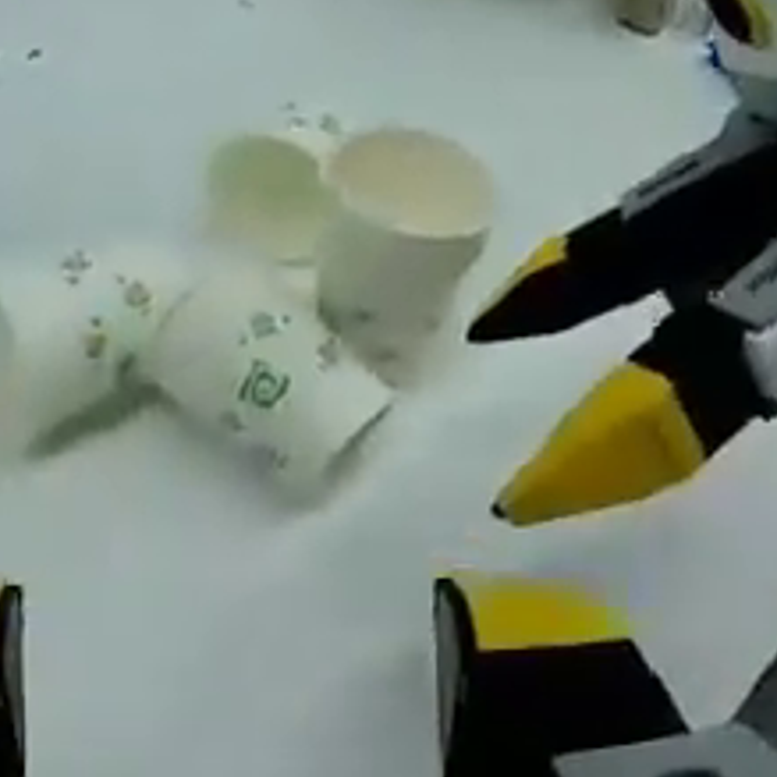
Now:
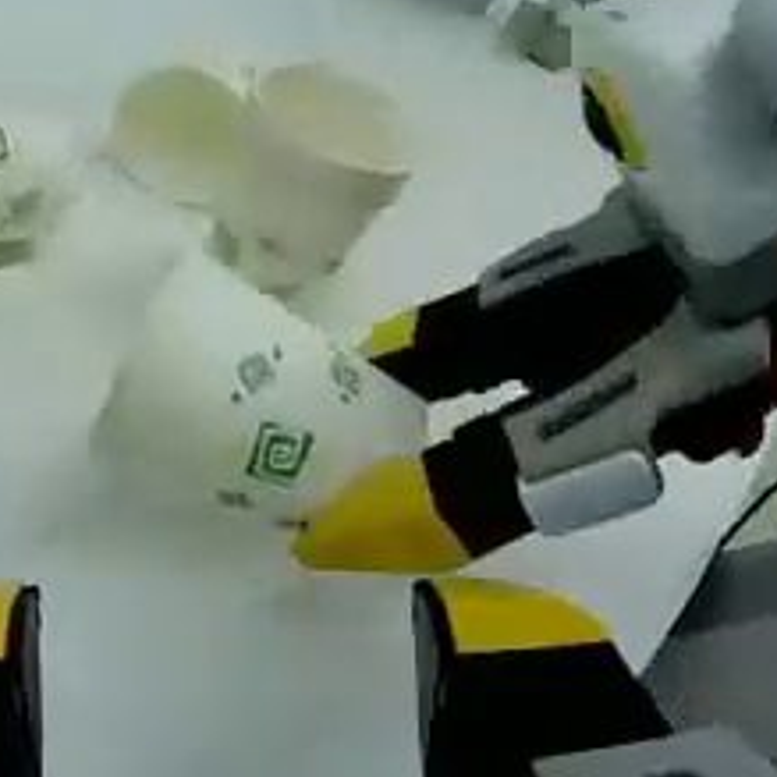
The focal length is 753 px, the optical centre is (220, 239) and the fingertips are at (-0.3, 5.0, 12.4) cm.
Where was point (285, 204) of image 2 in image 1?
[370, 267]
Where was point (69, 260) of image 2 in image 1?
[180, 346]
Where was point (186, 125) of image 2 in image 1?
[280, 183]
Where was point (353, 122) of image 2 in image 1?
[429, 185]
